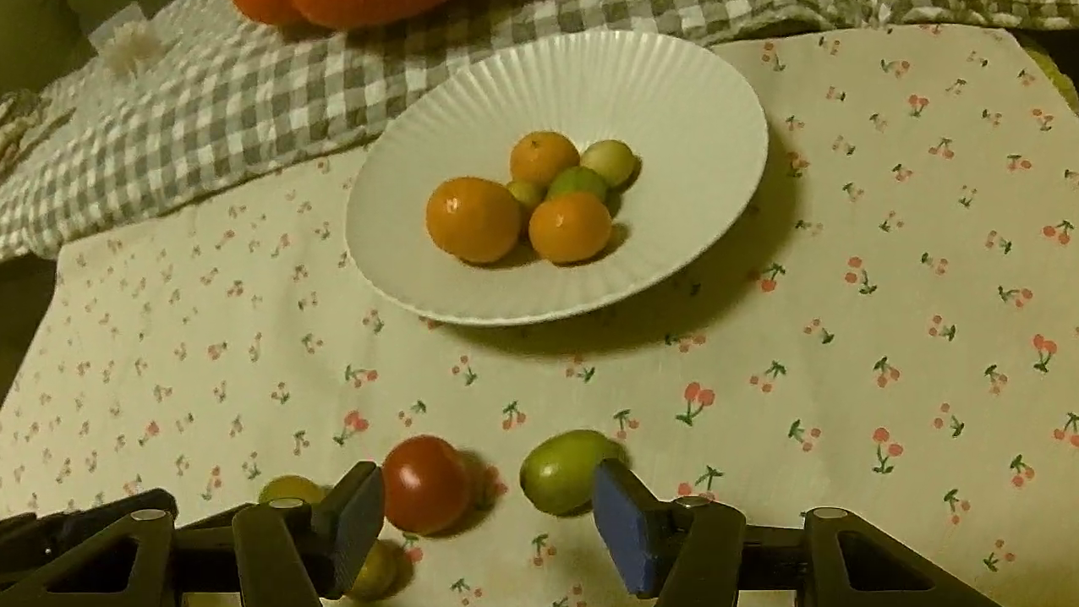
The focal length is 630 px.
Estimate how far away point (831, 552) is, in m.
0.074
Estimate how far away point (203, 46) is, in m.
0.530
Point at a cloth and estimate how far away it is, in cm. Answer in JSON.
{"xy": [922, 336], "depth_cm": 21.1}
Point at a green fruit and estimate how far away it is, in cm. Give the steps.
Position in the image: (556, 469)
Edge pixels: (536, 507), (596, 432)
Size in pixels = √((596 − 536)² + (507 − 432)²) = 96 px
True size ≈ 3.5 cm
Depth = focal length × true size / size in pixels = 630 × 3.5 / 96 = 23.0 cm
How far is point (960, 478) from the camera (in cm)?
17.5
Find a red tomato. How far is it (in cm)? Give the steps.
Position in the image: (425, 473)
Edge pixels: (424, 435), (430, 534)
Size in pixels = √((430 − 424)² + (534 − 435)²) = 99 px
True size ≈ 3.8 cm
Depth = focal length × true size / size in pixels = 630 × 3.8 / 99 = 24.2 cm
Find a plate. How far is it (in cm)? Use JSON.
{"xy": [692, 122], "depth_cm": 29.3}
